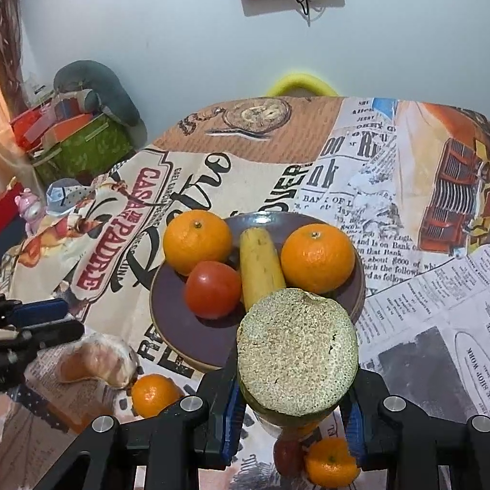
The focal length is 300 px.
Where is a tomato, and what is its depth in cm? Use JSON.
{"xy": [214, 284], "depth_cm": 22.4}
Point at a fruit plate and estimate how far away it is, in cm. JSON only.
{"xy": [202, 342], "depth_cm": 22.7}
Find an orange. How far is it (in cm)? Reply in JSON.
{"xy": [197, 236], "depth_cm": 25.3}
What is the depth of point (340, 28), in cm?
85.9
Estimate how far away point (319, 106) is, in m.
0.513
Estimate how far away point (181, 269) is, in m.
0.263
